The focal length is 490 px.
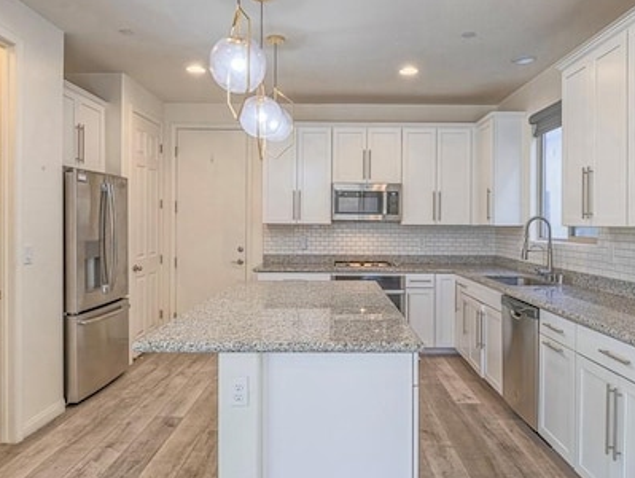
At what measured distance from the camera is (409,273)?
192 inches

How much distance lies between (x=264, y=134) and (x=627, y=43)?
2057 mm

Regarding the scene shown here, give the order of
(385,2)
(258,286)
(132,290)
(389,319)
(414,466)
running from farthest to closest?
(132,290)
(258,286)
(385,2)
(389,319)
(414,466)

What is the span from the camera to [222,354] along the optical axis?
1.96 m

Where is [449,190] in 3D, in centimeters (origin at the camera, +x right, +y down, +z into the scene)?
(142, -52, 517)

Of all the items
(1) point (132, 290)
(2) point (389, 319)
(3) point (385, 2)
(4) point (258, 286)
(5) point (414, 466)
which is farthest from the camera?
(1) point (132, 290)

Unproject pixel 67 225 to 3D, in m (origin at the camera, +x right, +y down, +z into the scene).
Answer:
(-1.82, -0.10, 3.65)

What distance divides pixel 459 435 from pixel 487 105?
381cm

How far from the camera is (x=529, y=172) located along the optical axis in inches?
182

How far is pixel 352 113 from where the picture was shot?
5592 mm

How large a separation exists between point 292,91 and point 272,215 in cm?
133

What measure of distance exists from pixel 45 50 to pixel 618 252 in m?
4.12

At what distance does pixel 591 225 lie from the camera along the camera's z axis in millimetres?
2929

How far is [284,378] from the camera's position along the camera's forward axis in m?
2.03

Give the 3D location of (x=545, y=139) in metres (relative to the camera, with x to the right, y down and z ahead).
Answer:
(2.13, -0.93, 4.46)

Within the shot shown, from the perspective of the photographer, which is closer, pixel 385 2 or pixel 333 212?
pixel 385 2

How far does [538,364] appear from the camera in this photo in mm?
2998

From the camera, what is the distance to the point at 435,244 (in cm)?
551

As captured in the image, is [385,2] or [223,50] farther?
[385,2]

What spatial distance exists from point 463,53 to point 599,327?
2.48 metres

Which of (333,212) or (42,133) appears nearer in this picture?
(42,133)

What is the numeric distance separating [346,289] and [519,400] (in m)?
1.39

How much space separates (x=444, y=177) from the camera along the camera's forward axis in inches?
204
